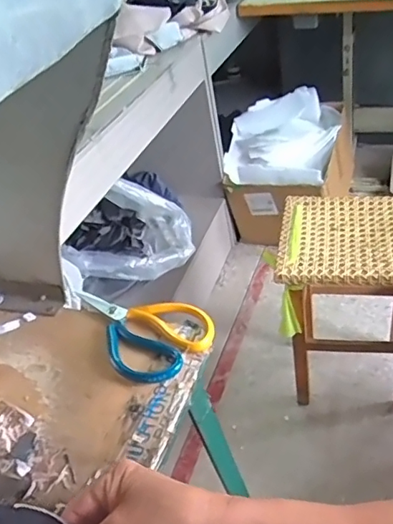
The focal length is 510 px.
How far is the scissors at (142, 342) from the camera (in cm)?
55.6
